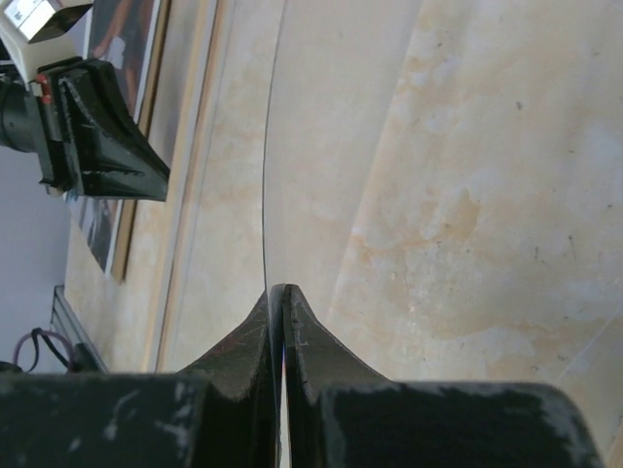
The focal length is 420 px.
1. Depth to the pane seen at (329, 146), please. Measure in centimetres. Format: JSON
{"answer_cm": 23.2}
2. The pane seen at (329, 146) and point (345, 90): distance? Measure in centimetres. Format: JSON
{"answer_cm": 3.1}
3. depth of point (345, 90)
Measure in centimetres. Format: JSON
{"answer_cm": 22.5}
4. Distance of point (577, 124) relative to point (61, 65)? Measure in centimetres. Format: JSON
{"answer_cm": 32.2}
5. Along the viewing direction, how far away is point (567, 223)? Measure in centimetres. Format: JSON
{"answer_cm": 14.4}
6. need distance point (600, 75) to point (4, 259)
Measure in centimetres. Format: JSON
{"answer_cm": 82.5}
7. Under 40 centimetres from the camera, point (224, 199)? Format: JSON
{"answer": true}
